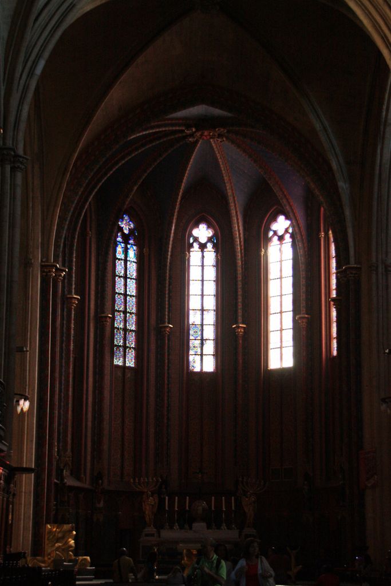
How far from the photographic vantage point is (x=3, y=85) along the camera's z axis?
781 inches

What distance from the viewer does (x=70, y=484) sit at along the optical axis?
1171 inches

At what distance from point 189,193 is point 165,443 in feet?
27.7

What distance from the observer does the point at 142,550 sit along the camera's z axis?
27.9 m

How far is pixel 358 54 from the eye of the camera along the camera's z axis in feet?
84.4

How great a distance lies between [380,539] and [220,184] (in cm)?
1458

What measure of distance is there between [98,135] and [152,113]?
170cm

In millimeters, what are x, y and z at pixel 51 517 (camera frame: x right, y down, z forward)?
(-3561, 5532, 26188)

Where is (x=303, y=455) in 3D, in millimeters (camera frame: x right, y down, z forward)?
(3238, 4884, 31922)

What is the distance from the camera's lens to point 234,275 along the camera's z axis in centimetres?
3506

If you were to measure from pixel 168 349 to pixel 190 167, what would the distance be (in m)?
5.90

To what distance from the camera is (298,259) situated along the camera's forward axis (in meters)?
33.9

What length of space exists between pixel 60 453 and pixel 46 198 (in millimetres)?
6888

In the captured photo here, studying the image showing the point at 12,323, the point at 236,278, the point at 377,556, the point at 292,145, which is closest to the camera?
the point at 12,323

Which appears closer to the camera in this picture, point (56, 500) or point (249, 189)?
point (56, 500)

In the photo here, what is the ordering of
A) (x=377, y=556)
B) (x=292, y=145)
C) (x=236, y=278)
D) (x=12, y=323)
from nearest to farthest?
1. (x=12, y=323)
2. (x=377, y=556)
3. (x=292, y=145)
4. (x=236, y=278)

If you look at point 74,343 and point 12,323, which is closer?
point 12,323

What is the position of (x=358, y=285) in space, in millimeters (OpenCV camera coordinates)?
(4080, -180, 26625)

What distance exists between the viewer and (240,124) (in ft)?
101

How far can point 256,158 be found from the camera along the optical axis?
3241cm

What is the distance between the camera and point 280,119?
1142 inches

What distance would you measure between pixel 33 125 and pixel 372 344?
9.89m

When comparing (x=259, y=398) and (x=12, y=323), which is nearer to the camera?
(x=12, y=323)
